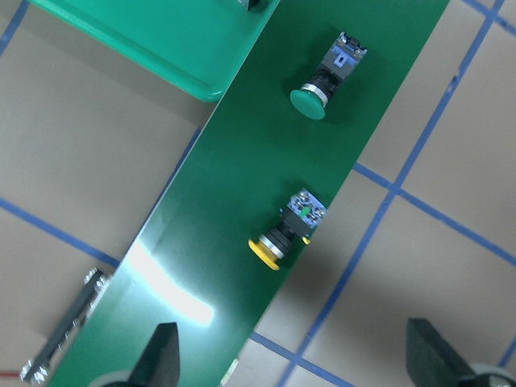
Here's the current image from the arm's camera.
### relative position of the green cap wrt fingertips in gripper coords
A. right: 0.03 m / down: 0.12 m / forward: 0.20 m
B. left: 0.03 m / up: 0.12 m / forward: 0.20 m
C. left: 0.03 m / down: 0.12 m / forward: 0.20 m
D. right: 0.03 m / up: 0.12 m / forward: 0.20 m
D

